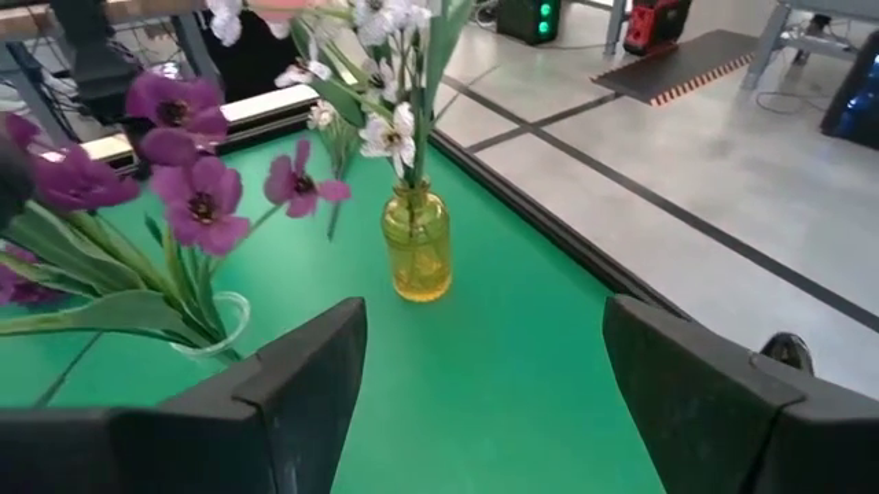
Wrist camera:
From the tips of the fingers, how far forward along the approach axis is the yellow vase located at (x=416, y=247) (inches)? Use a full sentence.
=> The gripper's remaining advance to be level with the yellow vase located at (x=416, y=247) is 11.4 inches.
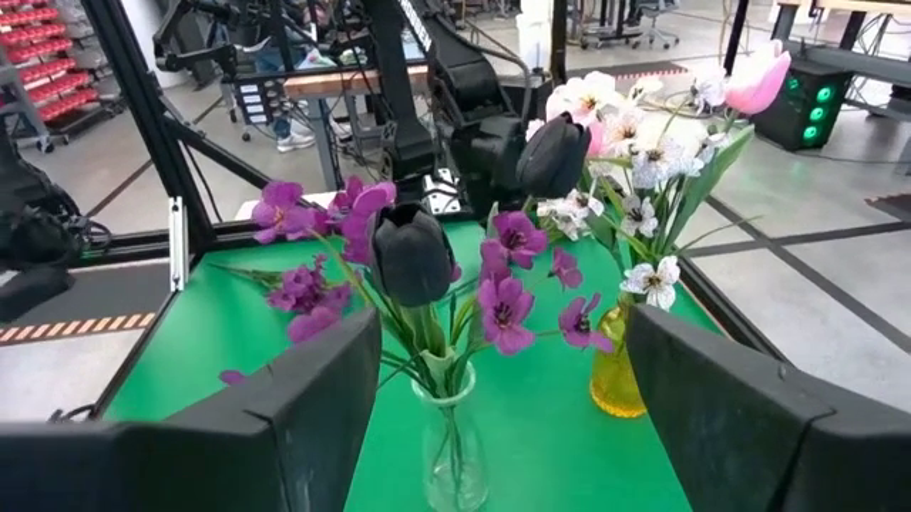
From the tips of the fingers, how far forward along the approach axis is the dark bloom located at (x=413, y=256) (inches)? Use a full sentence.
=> The gripper's remaining advance to be level with the dark bloom located at (x=413, y=256) is 2.6 inches.
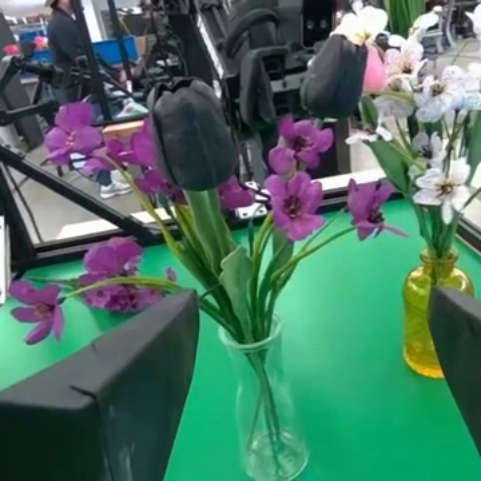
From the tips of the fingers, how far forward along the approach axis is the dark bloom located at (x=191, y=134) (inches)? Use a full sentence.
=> The gripper's remaining advance to be level with the dark bloom located at (x=191, y=134) is 2.7 inches.
